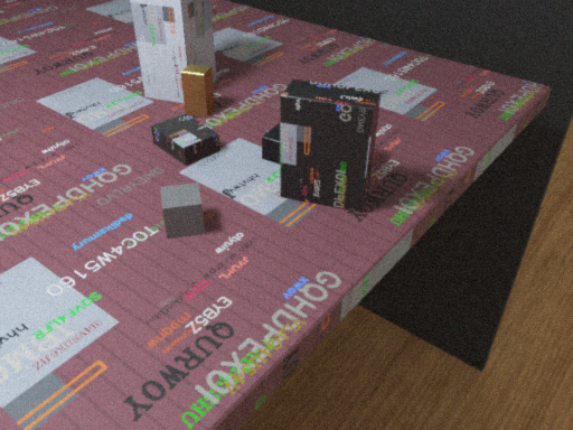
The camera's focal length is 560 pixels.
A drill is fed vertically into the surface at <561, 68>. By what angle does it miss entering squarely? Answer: roughly 90 degrees
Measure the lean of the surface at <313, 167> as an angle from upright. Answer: roughly 0 degrees
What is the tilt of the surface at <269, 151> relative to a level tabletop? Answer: roughly 90 degrees
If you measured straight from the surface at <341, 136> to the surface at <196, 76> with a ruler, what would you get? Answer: roughly 0.241 m
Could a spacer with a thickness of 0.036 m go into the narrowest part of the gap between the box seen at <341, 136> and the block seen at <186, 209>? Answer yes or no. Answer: yes
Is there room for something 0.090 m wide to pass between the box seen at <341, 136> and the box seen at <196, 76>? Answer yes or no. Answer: yes
